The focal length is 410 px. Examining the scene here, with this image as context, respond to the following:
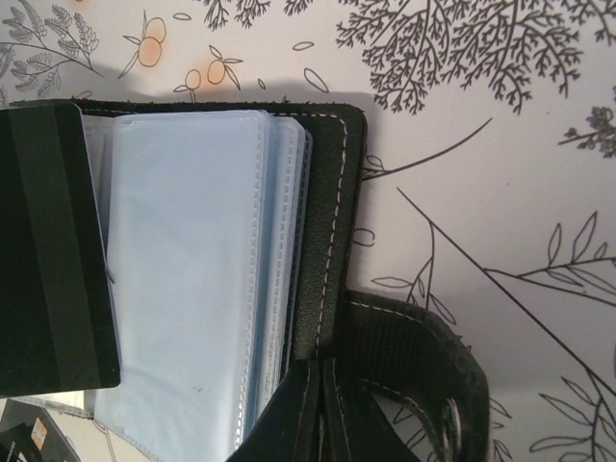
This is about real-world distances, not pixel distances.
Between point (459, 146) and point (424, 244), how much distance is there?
0.069 feet

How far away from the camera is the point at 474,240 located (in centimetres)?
8.1

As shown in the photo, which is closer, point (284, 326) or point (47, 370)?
point (284, 326)

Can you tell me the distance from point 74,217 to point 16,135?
2.9 centimetres

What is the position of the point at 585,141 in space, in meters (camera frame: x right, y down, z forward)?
(0.049, -0.016, 0.071)

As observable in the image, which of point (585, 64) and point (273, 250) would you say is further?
point (273, 250)

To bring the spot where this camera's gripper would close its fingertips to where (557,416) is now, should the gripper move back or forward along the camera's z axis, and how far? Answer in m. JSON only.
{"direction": "back", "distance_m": 0.021}

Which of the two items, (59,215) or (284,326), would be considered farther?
(59,215)

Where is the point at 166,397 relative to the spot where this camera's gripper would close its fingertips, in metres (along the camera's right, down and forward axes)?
(-0.043, 0.010, 0.017)

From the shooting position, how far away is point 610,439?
6.9 centimetres

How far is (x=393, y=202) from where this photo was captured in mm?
89

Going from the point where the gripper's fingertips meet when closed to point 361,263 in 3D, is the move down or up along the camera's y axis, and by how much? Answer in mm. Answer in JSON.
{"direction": "up", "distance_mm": 27}

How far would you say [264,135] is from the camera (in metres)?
0.090

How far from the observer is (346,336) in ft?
0.305

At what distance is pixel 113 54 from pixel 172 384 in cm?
10.8

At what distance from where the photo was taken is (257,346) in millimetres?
97

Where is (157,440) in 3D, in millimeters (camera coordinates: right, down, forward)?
(-42, 58, 114)

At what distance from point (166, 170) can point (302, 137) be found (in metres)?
0.039

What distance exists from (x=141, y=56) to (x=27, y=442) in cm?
16.3

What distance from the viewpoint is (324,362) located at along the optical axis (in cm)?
9.0

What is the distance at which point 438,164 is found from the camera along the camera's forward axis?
8.4 centimetres

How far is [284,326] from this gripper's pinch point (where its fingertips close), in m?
0.016

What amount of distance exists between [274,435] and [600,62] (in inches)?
3.21

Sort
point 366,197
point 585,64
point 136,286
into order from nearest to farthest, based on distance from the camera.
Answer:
point 585,64 < point 366,197 < point 136,286

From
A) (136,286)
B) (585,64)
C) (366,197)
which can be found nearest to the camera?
(585,64)

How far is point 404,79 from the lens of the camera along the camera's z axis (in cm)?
8.8

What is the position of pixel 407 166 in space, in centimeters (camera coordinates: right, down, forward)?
(2.1, -1.4, 8.8)
